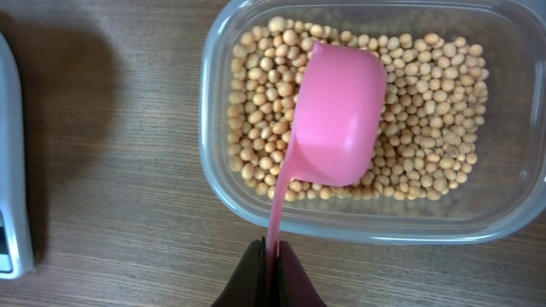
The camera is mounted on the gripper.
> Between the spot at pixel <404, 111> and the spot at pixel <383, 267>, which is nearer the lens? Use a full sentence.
Comparing how far the spot at pixel <383, 267> and the spot at pixel <404, 111> are from the camera, the nearer is the spot at pixel <404, 111>.
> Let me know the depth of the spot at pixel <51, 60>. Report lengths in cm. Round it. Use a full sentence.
The spot at pixel <51, 60> appears at a camera distance of 21 centimetres.
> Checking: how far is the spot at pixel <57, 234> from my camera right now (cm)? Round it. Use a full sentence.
From the viewpoint of this photo, the spot at pixel <57, 234> is 22 centimetres away.
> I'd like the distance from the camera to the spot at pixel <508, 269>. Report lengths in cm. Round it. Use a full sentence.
Measured from the camera, the spot at pixel <508, 269> is 19 centimetres away.
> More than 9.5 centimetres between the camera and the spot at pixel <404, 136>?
Yes.
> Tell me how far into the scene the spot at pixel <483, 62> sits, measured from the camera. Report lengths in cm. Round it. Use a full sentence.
The spot at pixel <483, 62> is at a depth of 14 centimetres.
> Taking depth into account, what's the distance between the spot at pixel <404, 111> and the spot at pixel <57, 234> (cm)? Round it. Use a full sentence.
The vector from the spot at pixel <404, 111> to the spot at pixel <57, 234> has a length of 27 centimetres.
